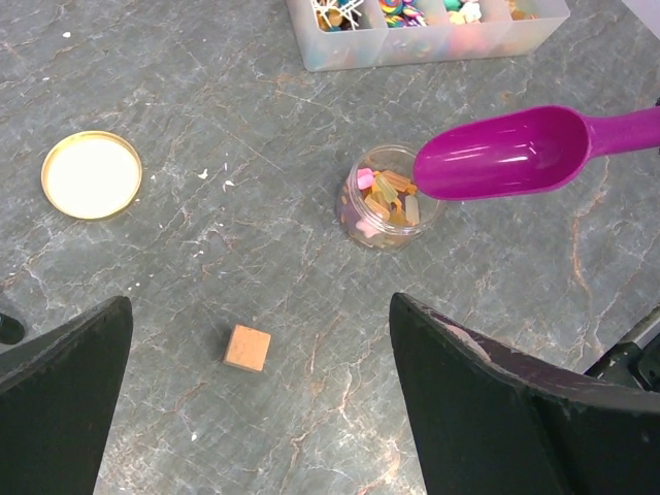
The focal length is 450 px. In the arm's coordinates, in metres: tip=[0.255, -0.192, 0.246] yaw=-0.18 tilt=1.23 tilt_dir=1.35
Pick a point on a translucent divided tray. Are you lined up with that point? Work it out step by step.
Translucent divided tray: pixel (377, 45)
Going straight down, the gripper lands at: (230, 363)
Offset right in the picture ≈ 0.143 m
Offset up in the picture ≈ 0.312 m
Picture right, in the arm's axes = (cos(yaw), sin(yaw)) = (cos(-0.18), sin(-0.18)) = (0.984, -0.179)
Picture up, in the arm's axes = (-sin(yaw), cos(yaw)) = (0.179, 0.984)
Move = offset right × picture right + offset up × picture up = 0.143 × (0.984, -0.179) + 0.312 × (0.179, 0.984) = (0.197, 0.281) m
Goal = tip + move = (0.255, -0.192) + (0.197, 0.281) = (0.452, 0.089) m
Length of the move = √(0.197² + 0.281²) = 0.343 m
Lined up (within 0.02 m)? 0.343 ≥ 0.02, so no
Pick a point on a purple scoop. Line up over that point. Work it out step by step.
Purple scoop: pixel (514, 154)
Going straight down, the gripper lands at: (230, 363)
Offset right in the picture ≈ 0.197 m
Offset up in the picture ≈ 0.139 m
Picture right, in the arm's axes = (cos(yaw), sin(yaw)) = (cos(-0.18), sin(-0.18)) = (0.984, -0.179)
Picture up, in the arm's axes = (-sin(yaw), cos(yaw)) = (0.179, 0.984)
Move = offset right × picture right + offset up × picture up = 0.197 × (0.984, -0.179) + 0.139 × (0.179, 0.984) = (0.219, 0.102) m
Goal = tip + move = (0.255, -0.192) + (0.219, 0.102) = (0.474, -0.090) m
Length of the move = √(0.219² + 0.102²) = 0.242 m
Lined up before moving (within 0.02 m)? 0.242 ≥ 0.02, so no
